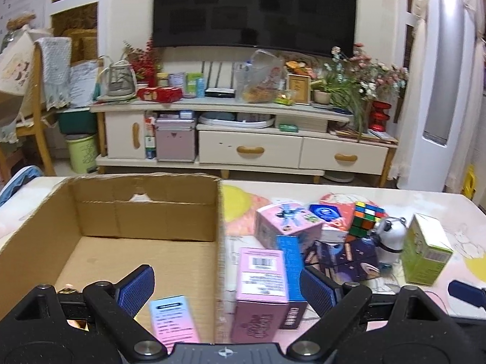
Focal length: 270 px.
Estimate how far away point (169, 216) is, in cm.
32.8
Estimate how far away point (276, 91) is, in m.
1.212
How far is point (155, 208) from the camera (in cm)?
32.0
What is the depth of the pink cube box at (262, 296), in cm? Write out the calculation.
Actual size ≈ 4.1 cm
Edge pixels: (236, 294), (288, 299)
Apparent size = sqrt((288 - 236)^2 + (299 - 294)^2) = 52 px
Distance from the camera = focal length * actual size / apparent size = 270 * 4.1 / 52 = 21.3 cm
